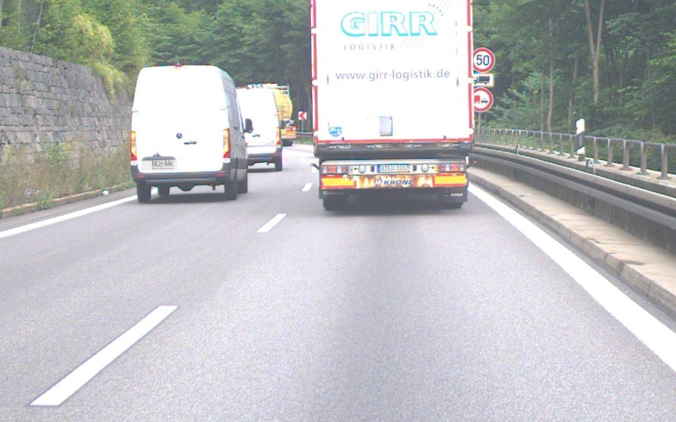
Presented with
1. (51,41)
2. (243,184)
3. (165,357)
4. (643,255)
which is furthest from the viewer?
(51,41)

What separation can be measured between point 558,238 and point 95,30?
115 ft

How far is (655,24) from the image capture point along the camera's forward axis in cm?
6867

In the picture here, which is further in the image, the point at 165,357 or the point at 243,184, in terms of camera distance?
the point at 243,184

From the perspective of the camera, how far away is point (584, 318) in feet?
53.2

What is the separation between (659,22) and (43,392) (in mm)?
52234

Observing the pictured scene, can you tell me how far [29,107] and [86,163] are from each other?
8.09 ft

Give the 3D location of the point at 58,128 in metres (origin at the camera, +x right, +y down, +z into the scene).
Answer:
(-6.21, -1.81, 46.93)

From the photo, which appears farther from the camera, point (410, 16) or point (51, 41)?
point (51, 41)

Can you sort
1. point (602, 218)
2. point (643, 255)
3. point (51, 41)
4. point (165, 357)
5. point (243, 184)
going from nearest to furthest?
point (165, 357), point (643, 255), point (602, 218), point (243, 184), point (51, 41)

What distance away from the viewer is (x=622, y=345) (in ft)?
46.7

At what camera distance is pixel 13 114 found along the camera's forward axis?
137 feet

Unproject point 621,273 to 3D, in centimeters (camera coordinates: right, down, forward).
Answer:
(281, 62, 2079)

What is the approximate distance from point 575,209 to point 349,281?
12.4 metres

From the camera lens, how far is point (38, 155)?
38013 millimetres

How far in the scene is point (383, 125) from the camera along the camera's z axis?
3233cm

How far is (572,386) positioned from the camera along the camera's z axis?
39.5 ft

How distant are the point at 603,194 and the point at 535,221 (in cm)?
148

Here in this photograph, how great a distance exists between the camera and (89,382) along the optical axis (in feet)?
40.0

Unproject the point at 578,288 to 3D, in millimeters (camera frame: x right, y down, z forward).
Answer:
(2170, 698, 18930)

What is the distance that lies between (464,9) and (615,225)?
6.55m

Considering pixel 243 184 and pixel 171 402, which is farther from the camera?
pixel 243 184

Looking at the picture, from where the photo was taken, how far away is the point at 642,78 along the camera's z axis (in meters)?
66.8
